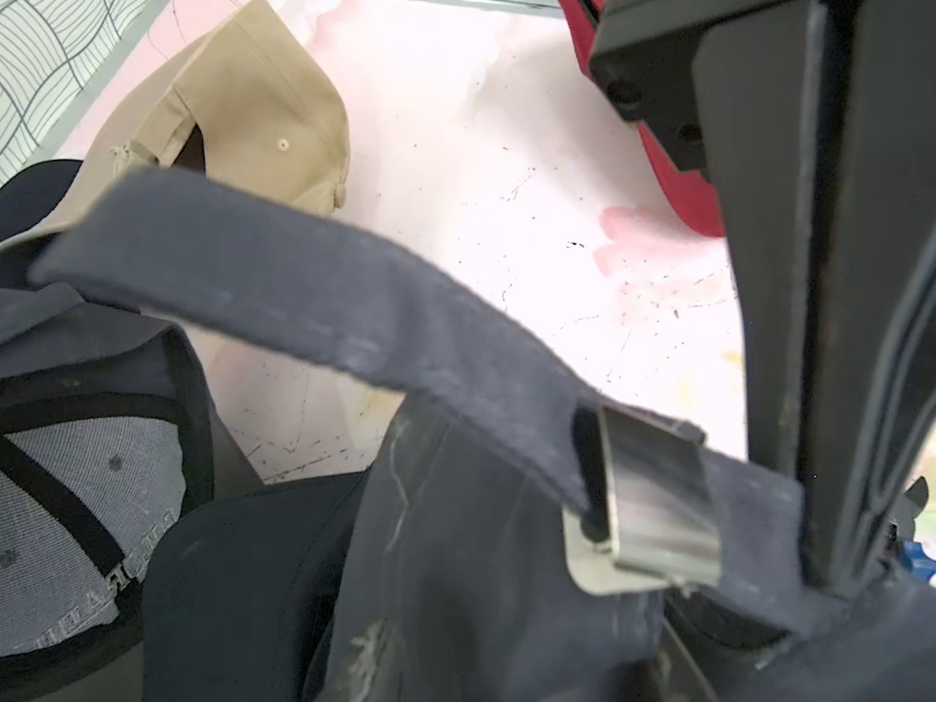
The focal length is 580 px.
If the gripper's shell got scuffed by the beige cap near (243, 84), which side, right or left in the camera's view, would the scuff least likely be on? right
Would it be wrong to say the beige cap near (243, 84) is in the right half of the picture? yes
If the dark strap near (243, 265) were pushed sideways toward the image's middle, would it go right or left? right
